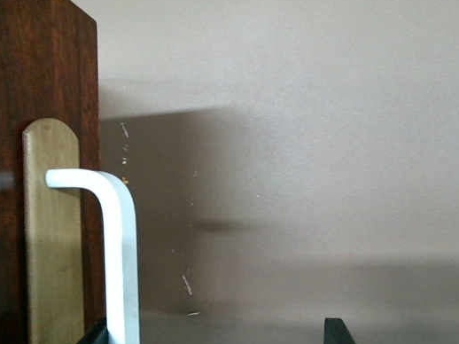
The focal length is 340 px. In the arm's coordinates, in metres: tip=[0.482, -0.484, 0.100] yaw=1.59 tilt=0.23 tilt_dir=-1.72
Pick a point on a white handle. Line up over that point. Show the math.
White handle: at (110, 190)
Spot straight below the gripper: (263, 267)
Offset right in the picture ~ -0.034 m
Offset up in the picture ~ 0.067 m
Picture right, in the arm's axes = (cos(yaw), sin(yaw)) = (cos(1.59), sin(1.59)) = (-0.019, 1.000)
Picture up, in the arm's axes = (-sin(yaw), cos(yaw)) = (-1.000, -0.019)
Move = offset right * picture right + offset up * picture up = -0.034 * (-0.019, 1.000) + 0.067 * (-1.000, -0.019) = (-0.066, -0.035) m
New position = tip + move = (0.482, -0.484) + (-0.066, -0.035) = (0.416, -0.519) m
Distance to move = sqrt((-0.066)**2 + (-0.035)**2) = 0.075 m
Lined up already (within 0.02 m)? 0.075 >= 0.02, so no
